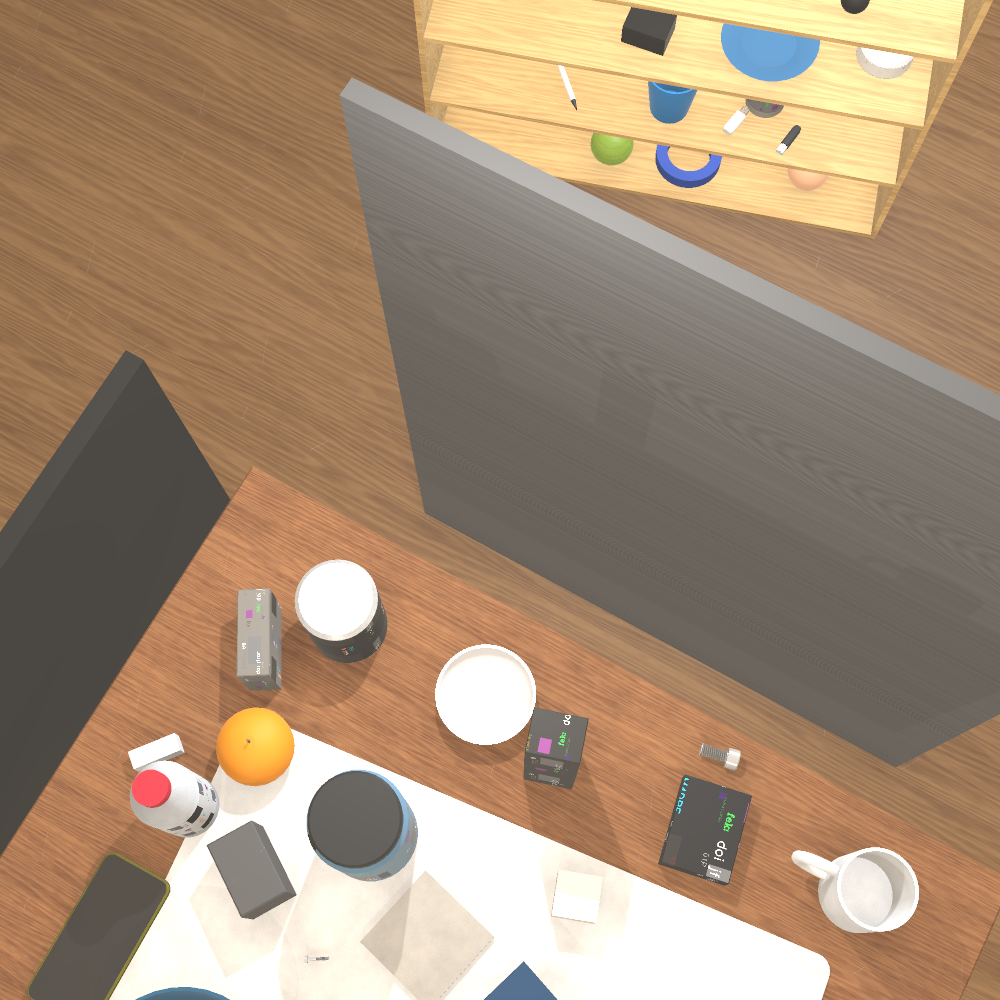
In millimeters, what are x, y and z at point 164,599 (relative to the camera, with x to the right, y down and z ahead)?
(-391, 116, 1702)

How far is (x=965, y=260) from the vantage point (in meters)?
2.49

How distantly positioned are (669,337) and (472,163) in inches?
9.47

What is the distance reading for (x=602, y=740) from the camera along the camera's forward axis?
1.36 meters

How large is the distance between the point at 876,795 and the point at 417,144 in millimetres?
1401

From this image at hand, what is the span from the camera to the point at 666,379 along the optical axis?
4.572ft

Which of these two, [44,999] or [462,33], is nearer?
[44,999]

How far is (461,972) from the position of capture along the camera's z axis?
1293 mm

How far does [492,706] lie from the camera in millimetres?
1370

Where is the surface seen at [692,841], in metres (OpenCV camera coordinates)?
(0.172, 0.306, 1.308)

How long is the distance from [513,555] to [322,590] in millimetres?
1030

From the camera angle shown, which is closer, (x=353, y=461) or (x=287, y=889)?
(x=287, y=889)

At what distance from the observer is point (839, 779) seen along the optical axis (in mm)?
2233

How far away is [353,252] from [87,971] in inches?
58.42

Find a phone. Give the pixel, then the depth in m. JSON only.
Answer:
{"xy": [101, 933], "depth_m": 1.306}

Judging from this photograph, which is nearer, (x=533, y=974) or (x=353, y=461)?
(x=533, y=974)

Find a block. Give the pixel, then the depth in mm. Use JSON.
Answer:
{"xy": [156, 751], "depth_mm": 1346}

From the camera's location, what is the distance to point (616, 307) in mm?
1310

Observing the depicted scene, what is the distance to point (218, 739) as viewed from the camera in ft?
4.32
